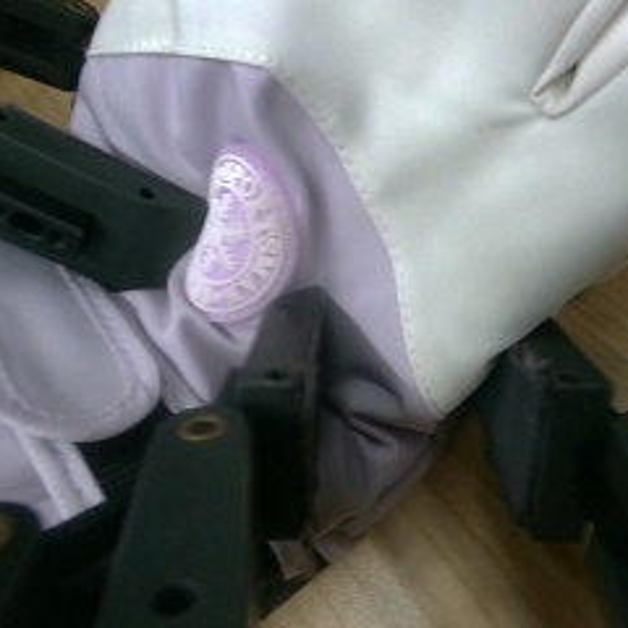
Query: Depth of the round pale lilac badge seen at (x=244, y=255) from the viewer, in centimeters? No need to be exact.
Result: 9cm, roughly.
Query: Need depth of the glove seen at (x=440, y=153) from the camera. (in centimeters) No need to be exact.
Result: The glove seen at (x=440, y=153) sits about 8cm away.
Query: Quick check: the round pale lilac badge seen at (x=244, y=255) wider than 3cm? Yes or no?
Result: No
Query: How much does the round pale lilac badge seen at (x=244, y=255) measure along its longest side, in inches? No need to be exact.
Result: Approximately 1in.
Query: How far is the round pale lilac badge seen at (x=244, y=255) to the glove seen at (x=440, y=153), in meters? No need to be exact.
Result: They're about 0.03m apart.
